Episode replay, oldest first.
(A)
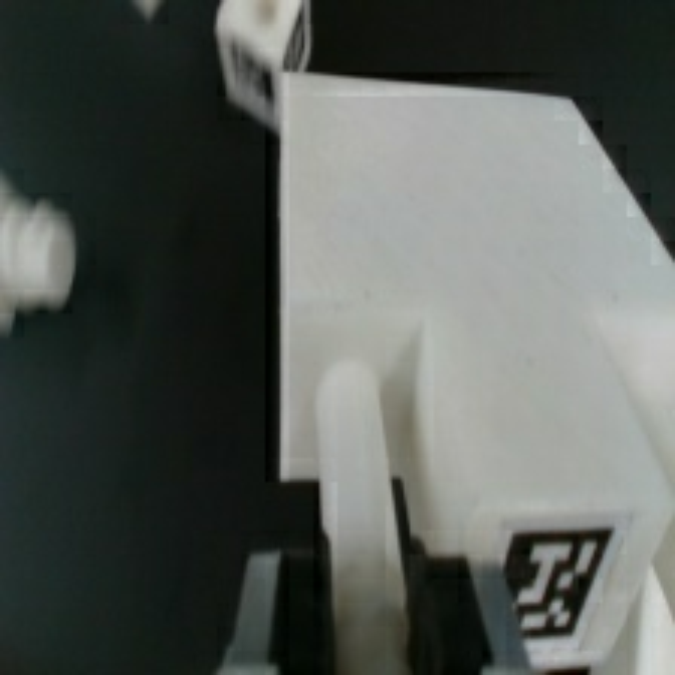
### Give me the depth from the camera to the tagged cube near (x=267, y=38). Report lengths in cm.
20.1

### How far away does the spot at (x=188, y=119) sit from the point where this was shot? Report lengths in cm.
22.2

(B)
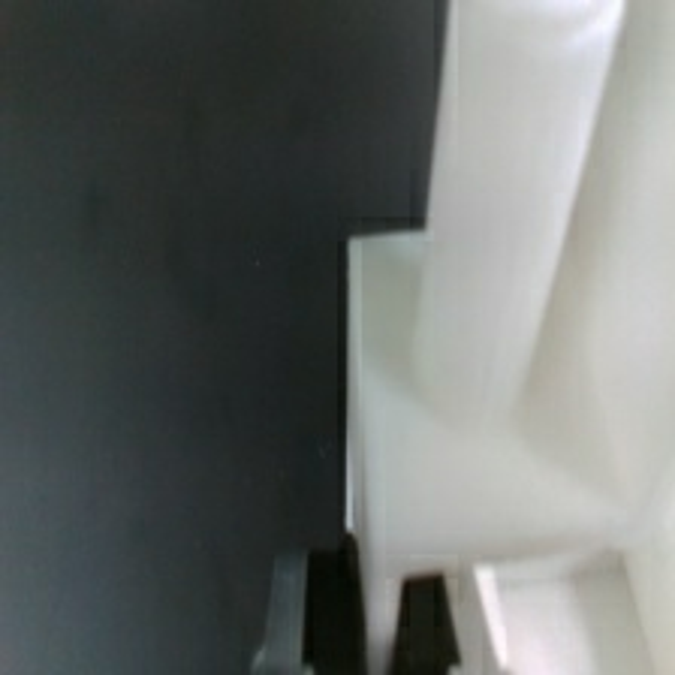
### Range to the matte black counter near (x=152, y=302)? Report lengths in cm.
17.1

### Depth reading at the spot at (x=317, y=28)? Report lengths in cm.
17.0

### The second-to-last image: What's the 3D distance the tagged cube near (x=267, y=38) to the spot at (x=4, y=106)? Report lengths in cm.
12.7

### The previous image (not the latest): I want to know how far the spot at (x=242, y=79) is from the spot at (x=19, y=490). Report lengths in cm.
13.4

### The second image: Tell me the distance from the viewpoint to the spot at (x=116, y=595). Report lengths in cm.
17.3

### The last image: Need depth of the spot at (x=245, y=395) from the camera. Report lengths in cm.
17.3

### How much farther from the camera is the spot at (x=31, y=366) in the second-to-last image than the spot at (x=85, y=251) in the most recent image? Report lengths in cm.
3.2

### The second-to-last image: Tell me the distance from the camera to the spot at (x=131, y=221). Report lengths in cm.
21.3

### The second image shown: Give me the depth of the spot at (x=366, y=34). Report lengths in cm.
17.1

